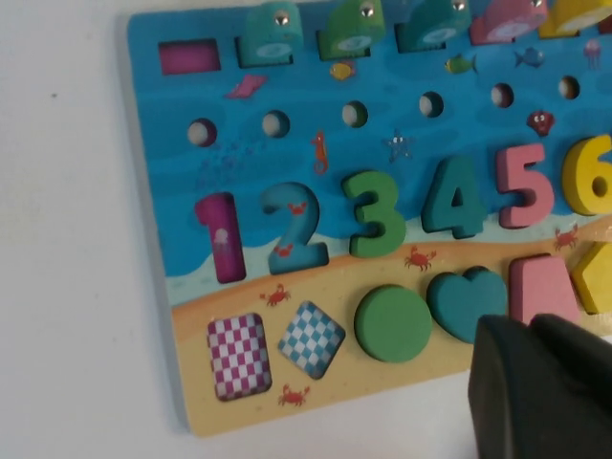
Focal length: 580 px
**What depth would a depth sensor at the camera report for the point at <111, 376>?
a: 25 cm
b: 15 cm**
a

**How far would I have to move to get from the point at <111, 376> to the point at <489, 182> in a straight line?
a: 20 cm
b: 43 cm
c: 92 cm
d: 9 cm**
a

**Tell me the distance from the viewpoint to the point at <489, 182>.
a: 29 cm
b: 20 cm**
a

**How far are the point at <385, 364> and the point at <300, 146> from each other?
a: 6 cm
b: 11 cm**
b

**Please tell me the depth of the point at <300, 146> as seen from the camera.
a: 4 cm
b: 8 cm
c: 15 cm
d: 27 cm**
d

**The point at <318, 75> — depth?
a: 28 cm
b: 13 cm**
a

